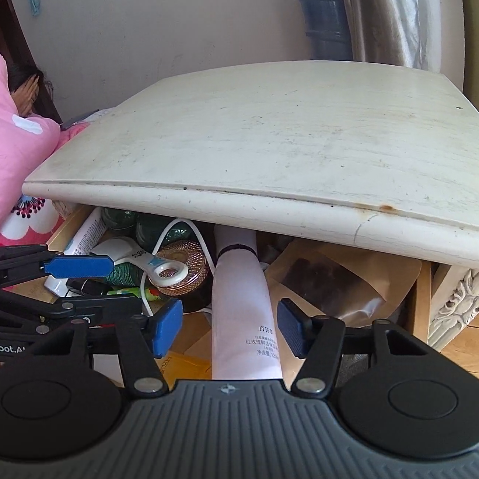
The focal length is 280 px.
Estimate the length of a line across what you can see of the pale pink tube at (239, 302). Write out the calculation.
Real size ~ 4.5 cm
Endpoints: (211, 303), (270, 301)
Size in the image = sqrt((270 - 211)**2 + (303 - 301)**2) = 59 px
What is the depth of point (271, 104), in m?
0.26
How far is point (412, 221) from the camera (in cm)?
11.9
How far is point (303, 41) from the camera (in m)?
0.96
